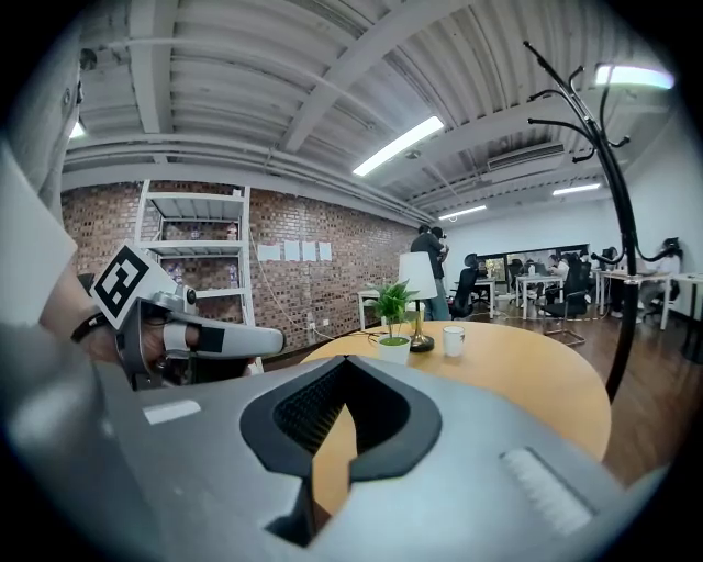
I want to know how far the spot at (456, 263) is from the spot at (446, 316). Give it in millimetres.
3218 mm
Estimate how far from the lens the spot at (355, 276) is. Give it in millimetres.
3010 mm
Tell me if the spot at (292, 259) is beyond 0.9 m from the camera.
yep
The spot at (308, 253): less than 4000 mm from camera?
yep
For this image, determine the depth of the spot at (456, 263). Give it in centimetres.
443.5 cm
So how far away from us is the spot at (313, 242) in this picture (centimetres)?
250.5 cm
